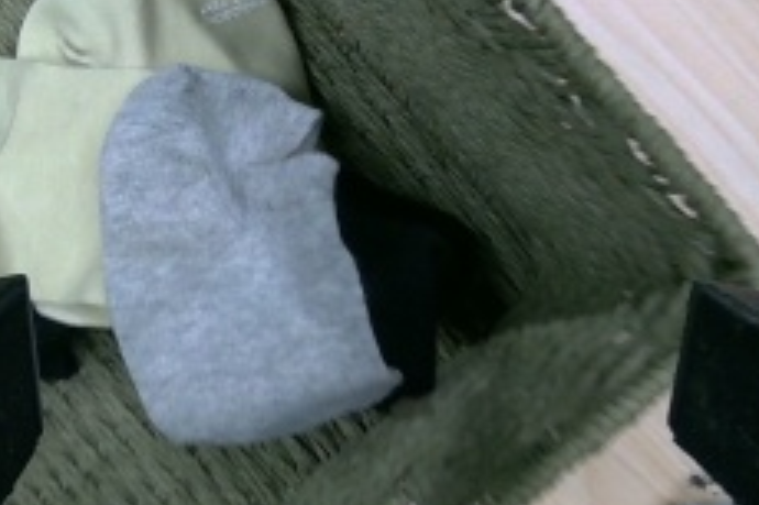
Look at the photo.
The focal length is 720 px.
depth from camera for the grey sock near (239, 305)
(in centimetres)
=> 20.5 centimeters from the camera.
Distance of the cream sock near (199, 14) from the lens? (in centimetres)
=> About 24.4 centimeters.
What's the physical length of the grey sock near (239, 305)? (in centimetres)
=> 11.2 centimeters or so.
